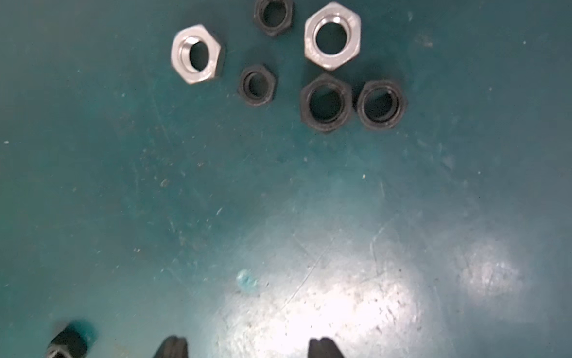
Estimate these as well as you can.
The distance from the camera to point [516, 182] is 170 mm.
From the viewpoint of this photo, point [501, 104] is 162 mm away.
Point [516, 109] lies at roughly 162 mm from the camera.
Checking point [388, 85] against point [259, 257], the farther from the camera turns out to be point [259, 257].
In camera coordinates, point [81, 95] has a depth of 177 mm.
The range from the camera to point [167, 174] is 184 mm.
